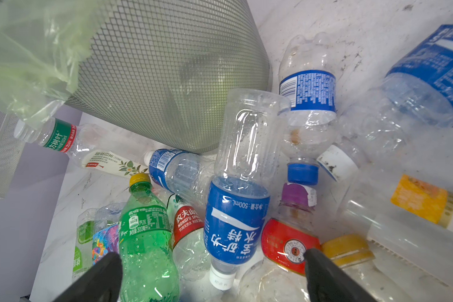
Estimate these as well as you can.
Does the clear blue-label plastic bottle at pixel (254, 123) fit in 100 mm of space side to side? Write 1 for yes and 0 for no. 1
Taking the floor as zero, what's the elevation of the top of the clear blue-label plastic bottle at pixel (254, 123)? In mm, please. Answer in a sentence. Measured up from the floor, the highest point of the clear blue-label plastic bottle at pixel (254, 123) is at 100 mm.
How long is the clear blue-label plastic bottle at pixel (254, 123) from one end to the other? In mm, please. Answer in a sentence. Tip to tip, the clear blue-label plastic bottle at pixel (254, 123) measures about 210 mm.
